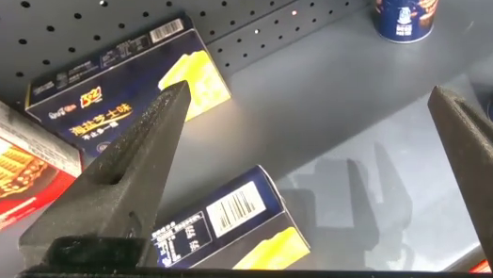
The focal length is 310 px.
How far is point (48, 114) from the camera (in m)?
0.272
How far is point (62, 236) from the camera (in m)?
0.062
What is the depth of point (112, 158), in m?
0.082
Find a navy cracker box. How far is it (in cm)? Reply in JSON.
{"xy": [87, 100], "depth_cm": 27.9}
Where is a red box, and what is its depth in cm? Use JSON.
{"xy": [33, 164], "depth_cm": 28.2}
